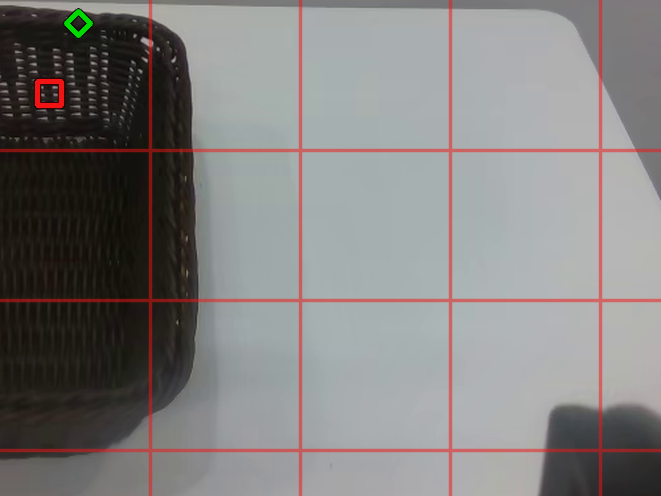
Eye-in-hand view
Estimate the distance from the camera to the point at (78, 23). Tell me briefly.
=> 22.0 inches or so.
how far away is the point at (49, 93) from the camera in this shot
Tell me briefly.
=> 23.2 inches.
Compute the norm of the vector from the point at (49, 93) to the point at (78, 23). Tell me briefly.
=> About 2.4 inches.
